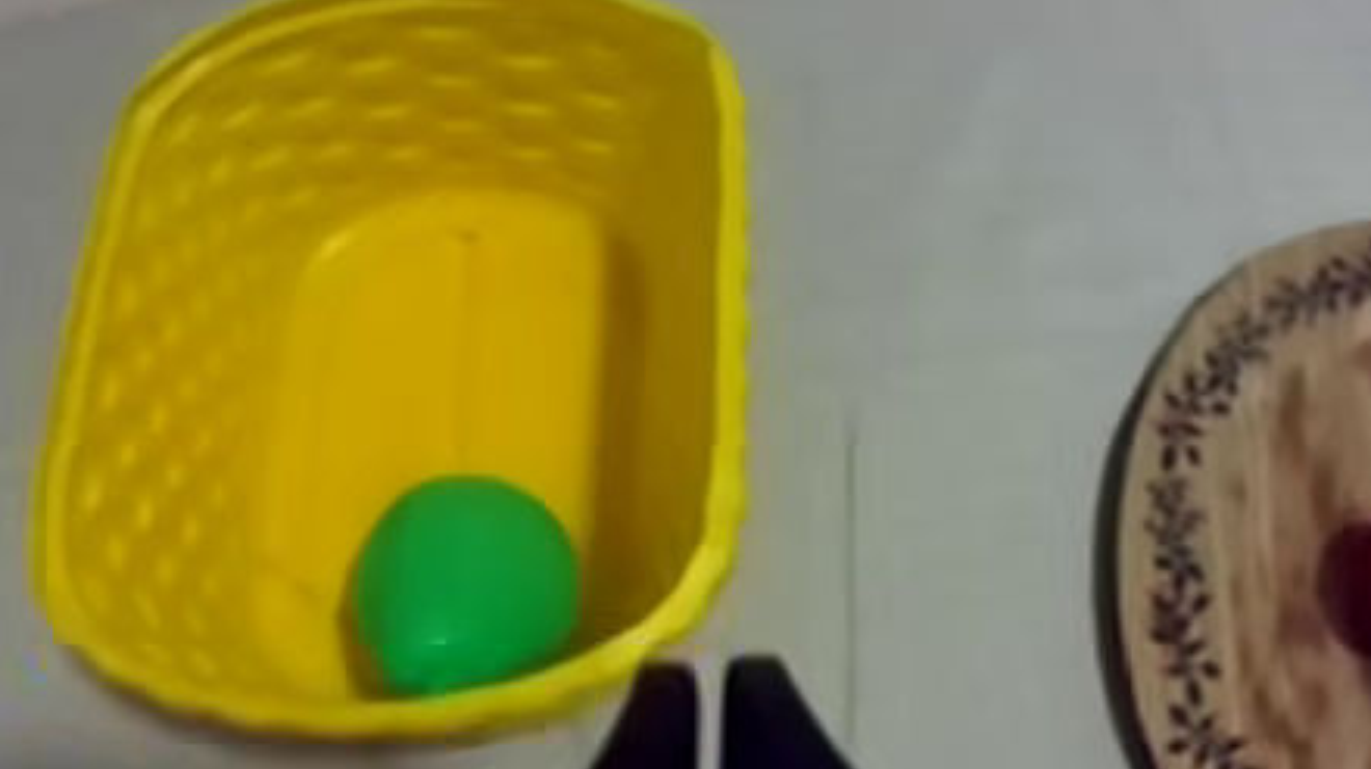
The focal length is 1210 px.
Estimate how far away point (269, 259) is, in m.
0.422
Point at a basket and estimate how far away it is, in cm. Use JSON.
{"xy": [708, 316], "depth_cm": 32.0}
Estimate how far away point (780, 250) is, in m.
0.455
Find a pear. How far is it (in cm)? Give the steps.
Position in the image: (462, 586)
Edges: (350, 586), (578, 586)
Size in pixels = 578 - 350 = 228 px
Real size ~ 7.0 cm
Distance = focal length * real size / size in pixels = 1210 * 7.0 / 228 = 37.1 cm
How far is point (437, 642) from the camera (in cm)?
33.7
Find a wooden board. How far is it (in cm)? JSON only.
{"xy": [1294, 487], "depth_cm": 41.2}
